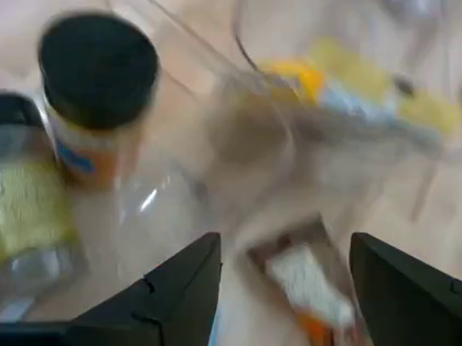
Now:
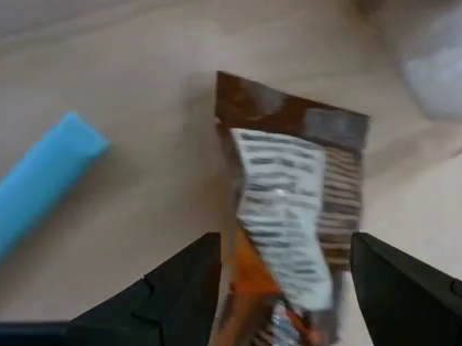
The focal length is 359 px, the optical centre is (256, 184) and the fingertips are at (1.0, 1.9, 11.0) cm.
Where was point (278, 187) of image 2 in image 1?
[298, 274]
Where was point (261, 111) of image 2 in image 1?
[272, 249]
